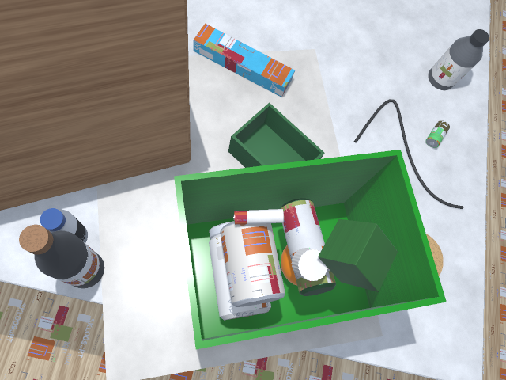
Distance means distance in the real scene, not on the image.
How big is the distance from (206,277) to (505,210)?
1.343 metres

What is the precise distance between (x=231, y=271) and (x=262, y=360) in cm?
84.3

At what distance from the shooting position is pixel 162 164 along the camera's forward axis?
730mm

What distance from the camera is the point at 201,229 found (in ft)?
2.370

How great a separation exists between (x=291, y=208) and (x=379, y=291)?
0.655 ft

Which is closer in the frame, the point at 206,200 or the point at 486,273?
the point at 206,200

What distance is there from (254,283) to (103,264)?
0.898 feet

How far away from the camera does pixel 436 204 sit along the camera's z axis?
2.619 ft

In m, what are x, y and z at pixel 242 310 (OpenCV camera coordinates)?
(-0.015, 0.173, 0.612)

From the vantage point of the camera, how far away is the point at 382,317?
0.717 metres

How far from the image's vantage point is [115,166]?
2.228 ft

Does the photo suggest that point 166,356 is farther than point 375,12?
No

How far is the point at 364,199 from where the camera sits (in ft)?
2.236

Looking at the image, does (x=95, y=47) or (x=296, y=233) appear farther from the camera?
(x=296, y=233)

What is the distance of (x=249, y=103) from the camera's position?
81.6cm

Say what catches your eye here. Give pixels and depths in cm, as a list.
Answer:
- battery [258, 216]: 56.2 cm

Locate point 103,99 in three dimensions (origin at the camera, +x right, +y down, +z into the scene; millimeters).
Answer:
(-174, -105, 498)

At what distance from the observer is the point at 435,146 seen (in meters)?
0.827
